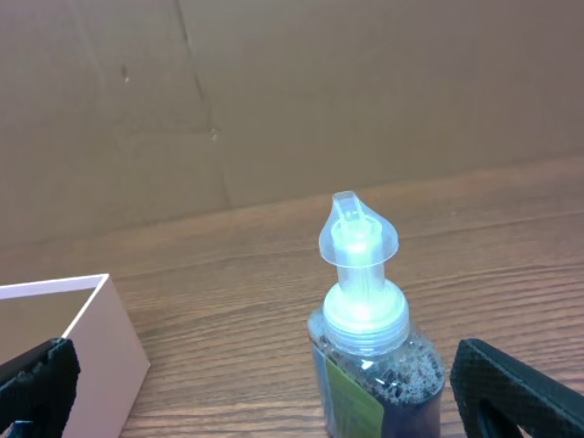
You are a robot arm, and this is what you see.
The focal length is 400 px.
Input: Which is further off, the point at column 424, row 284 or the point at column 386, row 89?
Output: point at column 386, row 89
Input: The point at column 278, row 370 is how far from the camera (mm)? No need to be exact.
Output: 329
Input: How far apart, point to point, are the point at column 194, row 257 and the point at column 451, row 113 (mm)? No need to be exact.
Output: 414
